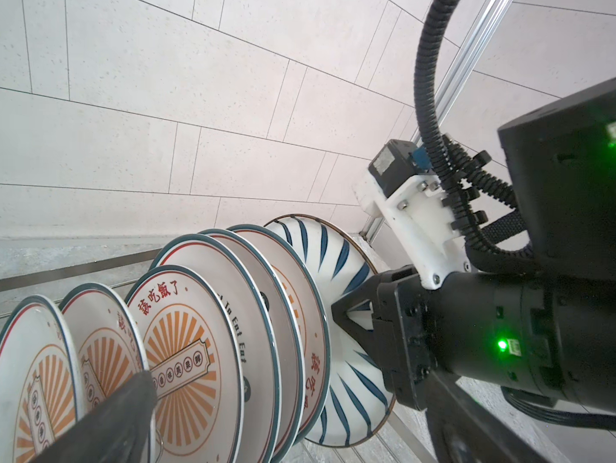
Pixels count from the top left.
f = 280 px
**Question:** How far away from the fingertips is the striped plate at x=359, y=403?
Options: 9.8 centimetres | 18.1 centimetres
**Answer:** 18.1 centimetres

